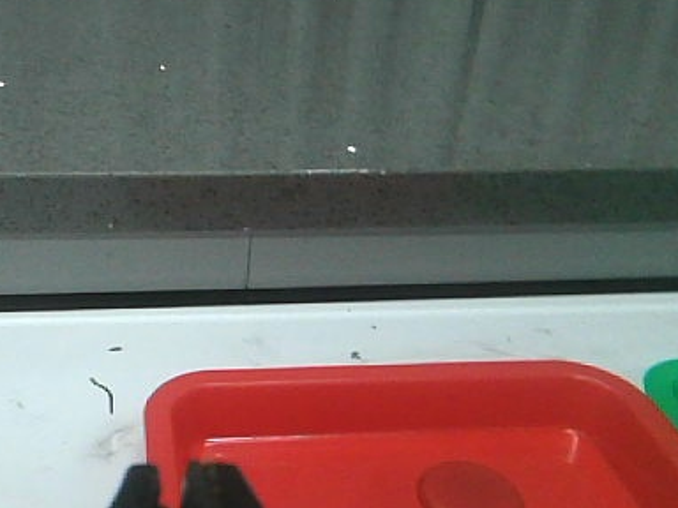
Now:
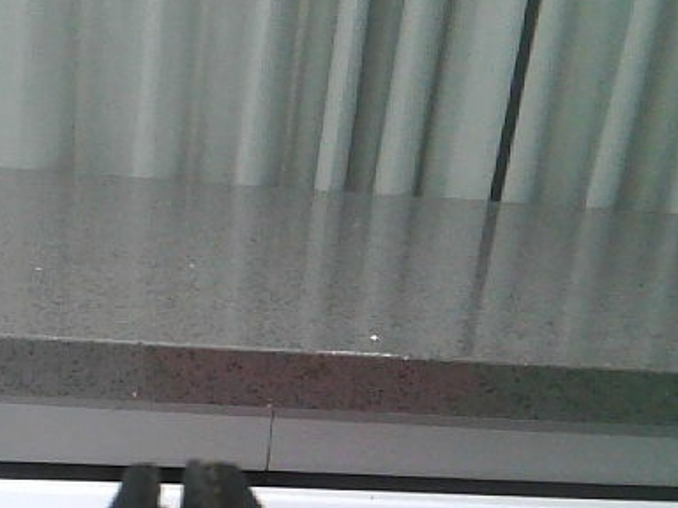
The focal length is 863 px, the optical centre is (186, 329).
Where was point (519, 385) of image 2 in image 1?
[498, 191]
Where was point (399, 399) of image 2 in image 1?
[377, 213]
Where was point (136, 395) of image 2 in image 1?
[112, 226]
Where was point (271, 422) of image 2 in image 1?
[248, 243]
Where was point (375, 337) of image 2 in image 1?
[353, 149]
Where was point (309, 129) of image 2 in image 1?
out of view
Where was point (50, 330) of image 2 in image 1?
[17, 165]
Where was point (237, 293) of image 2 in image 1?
[211, 102]
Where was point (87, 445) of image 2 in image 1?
[67, 275]
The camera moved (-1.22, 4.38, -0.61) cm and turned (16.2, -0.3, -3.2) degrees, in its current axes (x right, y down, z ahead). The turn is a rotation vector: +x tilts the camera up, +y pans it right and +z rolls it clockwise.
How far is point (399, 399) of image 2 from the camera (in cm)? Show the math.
In image 1: (377, 213)
Lens distortion: small
Without the rotation = (377, 213) rotated by (-16.2, 0.3, 3.2) degrees = (382, 470)
Disparity in y = 470 - 399 = 71 px
Pixels from centre = 470 - 329 = 141 px
Depth = (focal length * move down - pixels from centre * move ahead) / disparity = (863 * 4.38 - 141 * (-0.61)) / 71 = (3779.94 - (-86.01)) / 71 = 3865.95 / 71 = 54.4 cm
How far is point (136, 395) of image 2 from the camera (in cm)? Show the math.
In image 1: (112, 226)
Lens distortion: small
Without the rotation = (112, 226) rotated by (-16.2, 0.3, 3.2) degrees = (115, 468)
Disparity in y = 468 - 395 = 73 px
Pixels from centre = 468 - 329 = 139 px
Depth = (focal length * move down - pixels from centre * move ahead) / disparity = (863 * 4.38 - 139 * (-0.61)) / 73 = (3779.94 - (-84.79)) / 73 = 3864.73 / 73 = 52.9 cm
